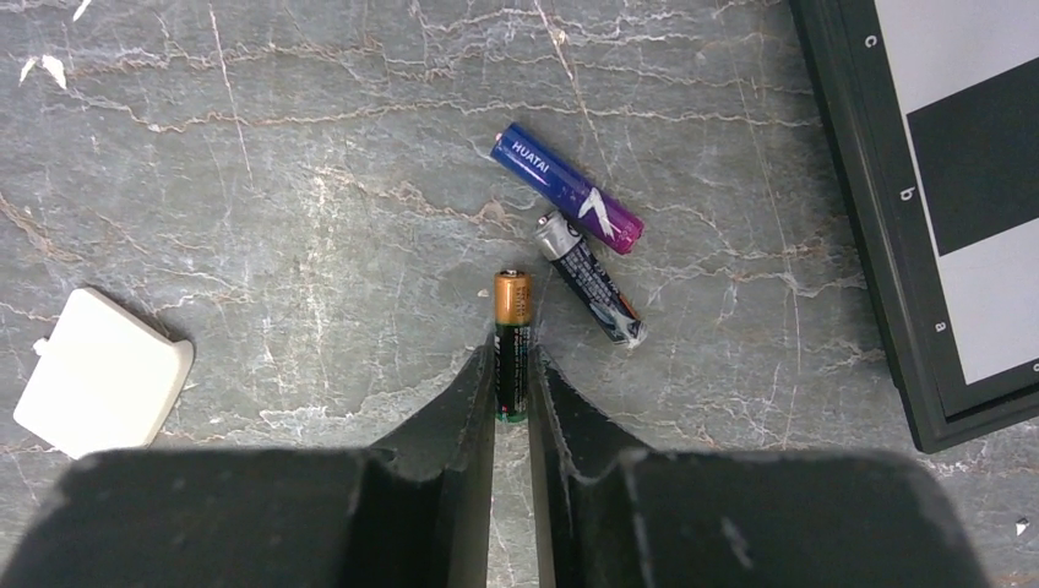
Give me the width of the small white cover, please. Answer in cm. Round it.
About 4 centimeters.
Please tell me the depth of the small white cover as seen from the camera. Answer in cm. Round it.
About 15 centimeters.
